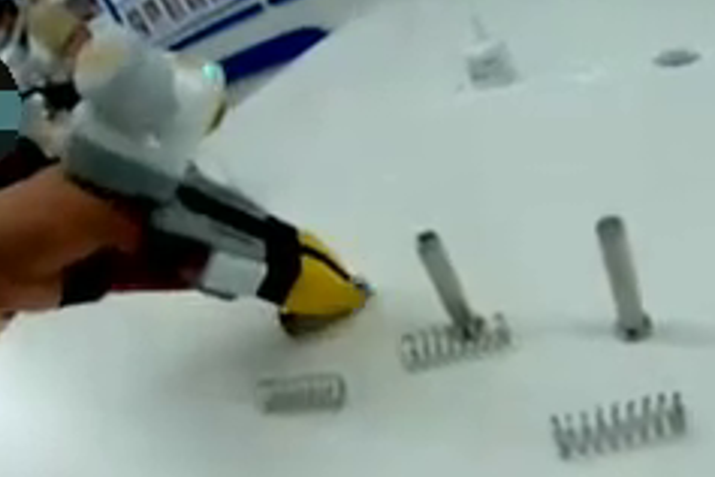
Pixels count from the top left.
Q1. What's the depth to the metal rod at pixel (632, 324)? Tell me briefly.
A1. 26.2 cm, roughly.

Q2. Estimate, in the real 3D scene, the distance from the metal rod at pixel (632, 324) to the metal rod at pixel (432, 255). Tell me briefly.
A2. 9.3 cm or so.

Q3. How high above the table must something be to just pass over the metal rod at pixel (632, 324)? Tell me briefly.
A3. Its top is 5.6 cm up.

